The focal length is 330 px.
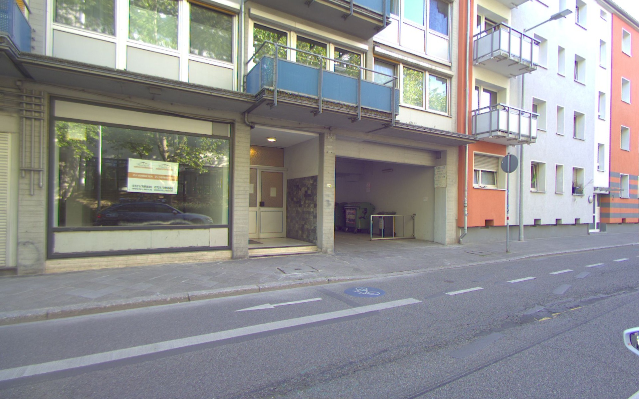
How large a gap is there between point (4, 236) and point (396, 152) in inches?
411

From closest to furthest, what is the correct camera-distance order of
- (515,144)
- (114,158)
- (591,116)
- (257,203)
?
(257,203), (515,144), (114,158), (591,116)

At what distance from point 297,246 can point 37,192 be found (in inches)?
229

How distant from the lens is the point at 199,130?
7818mm

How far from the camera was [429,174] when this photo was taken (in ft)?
42.4

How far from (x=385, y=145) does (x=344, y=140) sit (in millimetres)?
1636

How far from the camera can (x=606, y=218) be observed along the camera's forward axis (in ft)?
61.6

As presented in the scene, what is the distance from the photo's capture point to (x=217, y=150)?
9015 millimetres

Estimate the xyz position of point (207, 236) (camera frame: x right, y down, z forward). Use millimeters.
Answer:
(-2772, 795, 7928)

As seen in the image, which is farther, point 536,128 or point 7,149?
point 536,128

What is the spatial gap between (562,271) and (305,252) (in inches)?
250

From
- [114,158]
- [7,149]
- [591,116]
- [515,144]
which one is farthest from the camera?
[591,116]

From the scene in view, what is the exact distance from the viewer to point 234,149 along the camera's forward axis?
8136 mm

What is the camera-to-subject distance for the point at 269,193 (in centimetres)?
1132

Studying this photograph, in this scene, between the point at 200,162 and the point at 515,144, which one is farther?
the point at 515,144

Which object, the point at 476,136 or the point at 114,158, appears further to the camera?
the point at 114,158

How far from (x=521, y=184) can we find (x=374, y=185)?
637 cm

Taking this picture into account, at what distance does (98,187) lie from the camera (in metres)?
17.7

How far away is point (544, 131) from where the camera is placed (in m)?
15.3

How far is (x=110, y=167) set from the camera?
1696 cm

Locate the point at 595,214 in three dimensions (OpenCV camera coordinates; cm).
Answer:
(1595, 70, 1909)

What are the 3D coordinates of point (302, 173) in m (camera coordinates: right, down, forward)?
(-0.63, -0.87, 10.44)

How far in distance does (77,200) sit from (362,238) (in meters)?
9.78
